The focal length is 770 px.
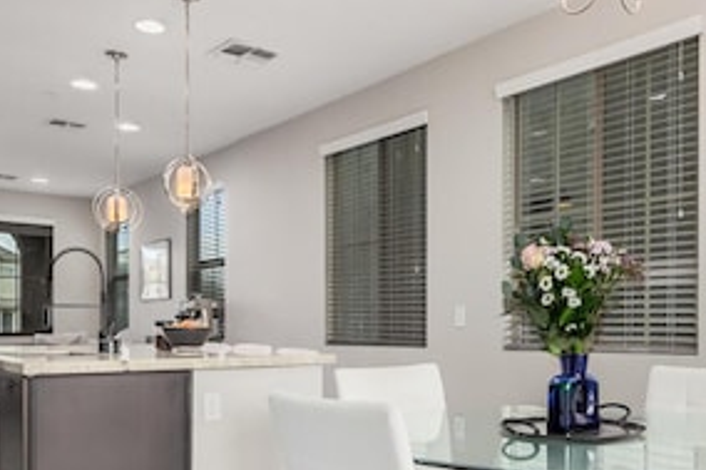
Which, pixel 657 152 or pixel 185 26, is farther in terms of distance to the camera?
pixel 185 26

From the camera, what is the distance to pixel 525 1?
4.06 metres

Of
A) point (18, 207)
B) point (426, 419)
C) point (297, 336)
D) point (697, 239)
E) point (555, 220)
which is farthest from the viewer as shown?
point (18, 207)

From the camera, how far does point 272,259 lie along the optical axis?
21.6 feet

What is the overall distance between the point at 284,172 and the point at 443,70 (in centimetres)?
203

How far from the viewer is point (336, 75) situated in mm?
5336

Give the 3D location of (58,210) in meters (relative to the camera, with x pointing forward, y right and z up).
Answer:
(10.29, -3.68, 0.26)

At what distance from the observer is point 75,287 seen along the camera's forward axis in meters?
10.6

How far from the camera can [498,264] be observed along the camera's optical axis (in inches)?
168

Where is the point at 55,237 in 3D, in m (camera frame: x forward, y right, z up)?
(10.25, -3.71, -0.09)

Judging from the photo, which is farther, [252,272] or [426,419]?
[252,272]

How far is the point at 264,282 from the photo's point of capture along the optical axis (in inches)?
262

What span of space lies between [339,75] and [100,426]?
298 cm

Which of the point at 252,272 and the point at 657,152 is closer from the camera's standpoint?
the point at 657,152

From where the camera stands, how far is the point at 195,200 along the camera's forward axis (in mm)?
4331

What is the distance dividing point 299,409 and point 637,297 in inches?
97.4

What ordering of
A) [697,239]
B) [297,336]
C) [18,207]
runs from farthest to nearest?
[18,207]
[297,336]
[697,239]

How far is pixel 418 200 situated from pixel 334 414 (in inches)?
141

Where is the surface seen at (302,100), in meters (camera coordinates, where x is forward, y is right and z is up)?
(5.93, -0.35, 0.96)

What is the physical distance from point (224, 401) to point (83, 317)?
7855 millimetres

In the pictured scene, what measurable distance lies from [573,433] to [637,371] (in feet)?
5.31

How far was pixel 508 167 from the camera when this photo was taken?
4.34 metres

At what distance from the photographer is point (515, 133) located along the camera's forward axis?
14.3 feet
